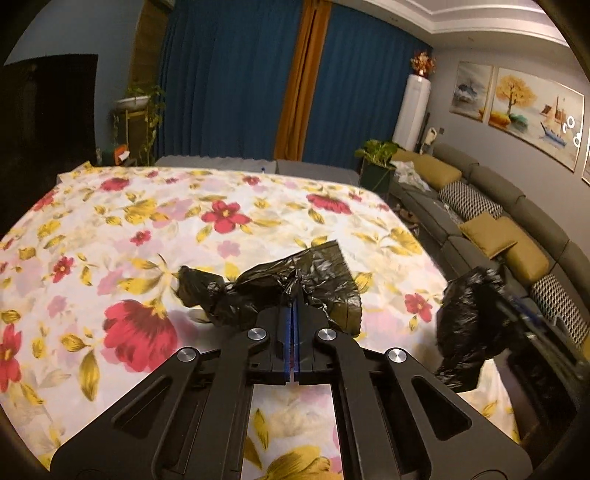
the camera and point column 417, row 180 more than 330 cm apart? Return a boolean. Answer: false
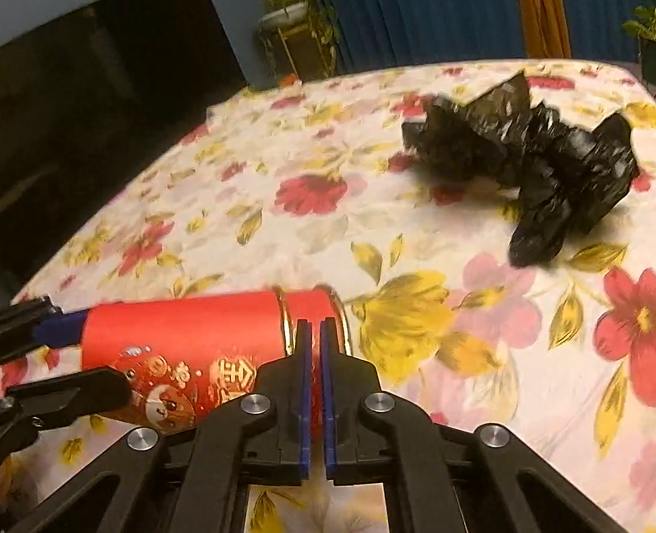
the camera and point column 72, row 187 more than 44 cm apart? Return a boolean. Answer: true
